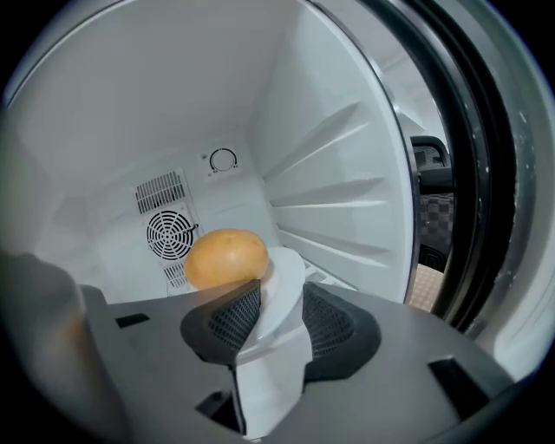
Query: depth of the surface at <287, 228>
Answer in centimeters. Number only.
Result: 19.7
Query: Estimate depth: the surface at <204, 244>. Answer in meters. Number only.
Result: 0.118
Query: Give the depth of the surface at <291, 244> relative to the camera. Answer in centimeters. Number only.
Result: 20.3
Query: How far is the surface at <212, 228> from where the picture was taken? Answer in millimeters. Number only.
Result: 204
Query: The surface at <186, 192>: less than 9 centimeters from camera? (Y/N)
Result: N.
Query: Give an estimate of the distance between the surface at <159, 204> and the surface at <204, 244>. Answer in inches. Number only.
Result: 5.5
